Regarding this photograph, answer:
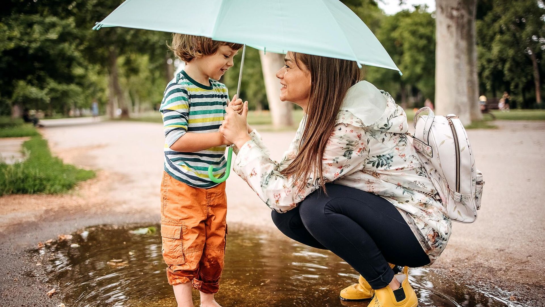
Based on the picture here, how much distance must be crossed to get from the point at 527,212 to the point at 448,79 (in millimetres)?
9805

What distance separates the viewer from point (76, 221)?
429 cm

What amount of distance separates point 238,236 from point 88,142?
10125mm

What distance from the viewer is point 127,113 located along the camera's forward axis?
103 feet

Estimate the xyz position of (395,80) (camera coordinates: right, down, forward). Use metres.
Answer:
(12.31, -7.30, 44.53)

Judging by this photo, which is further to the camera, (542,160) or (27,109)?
(27,109)

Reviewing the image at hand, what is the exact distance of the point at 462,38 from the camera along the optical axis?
13.3m

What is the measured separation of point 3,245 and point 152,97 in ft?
215

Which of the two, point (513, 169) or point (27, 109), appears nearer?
point (513, 169)

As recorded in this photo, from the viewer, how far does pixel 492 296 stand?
262 centimetres

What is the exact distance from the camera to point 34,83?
53.6 ft

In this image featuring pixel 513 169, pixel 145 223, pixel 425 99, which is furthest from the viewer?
pixel 425 99

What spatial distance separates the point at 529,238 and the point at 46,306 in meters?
3.53

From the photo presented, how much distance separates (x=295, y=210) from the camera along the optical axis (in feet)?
8.05

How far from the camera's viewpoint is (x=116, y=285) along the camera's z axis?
108 inches

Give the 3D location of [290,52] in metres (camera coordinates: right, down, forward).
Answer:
(0.09, -0.52, 2.30)

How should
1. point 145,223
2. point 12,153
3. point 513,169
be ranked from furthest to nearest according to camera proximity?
point 12,153 > point 513,169 > point 145,223

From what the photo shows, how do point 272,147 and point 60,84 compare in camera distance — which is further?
point 60,84

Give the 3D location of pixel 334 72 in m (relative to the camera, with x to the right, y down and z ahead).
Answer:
(0.31, -0.41, 2.22)

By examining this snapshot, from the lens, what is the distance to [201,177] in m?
2.30

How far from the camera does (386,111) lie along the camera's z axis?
86.7 inches

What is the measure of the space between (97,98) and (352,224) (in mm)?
59951

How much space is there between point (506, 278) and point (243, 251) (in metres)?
1.83
